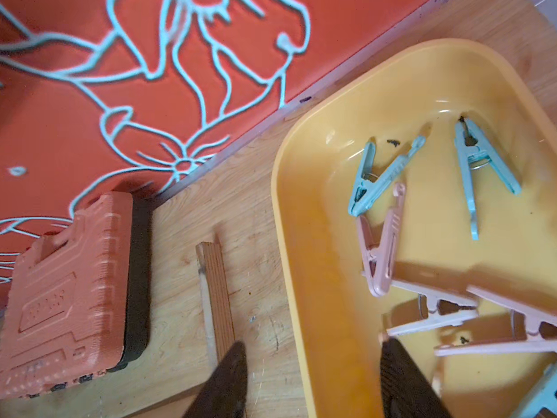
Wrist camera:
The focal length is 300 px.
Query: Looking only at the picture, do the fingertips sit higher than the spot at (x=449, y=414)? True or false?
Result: True
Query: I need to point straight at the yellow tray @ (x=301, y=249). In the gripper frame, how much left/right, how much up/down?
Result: 13mm left; 44mm down
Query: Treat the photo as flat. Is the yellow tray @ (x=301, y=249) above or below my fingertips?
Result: Above
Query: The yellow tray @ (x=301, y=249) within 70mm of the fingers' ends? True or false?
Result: False
